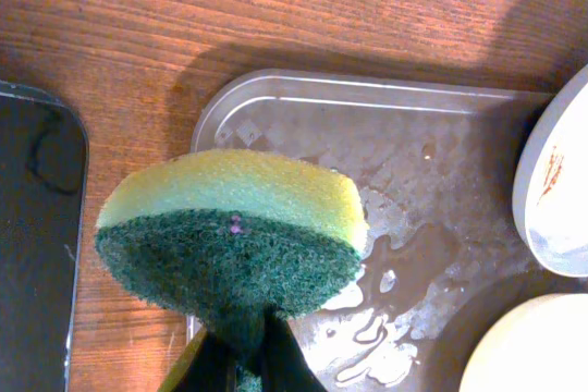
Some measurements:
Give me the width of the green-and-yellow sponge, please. Roughly 2.0 inches
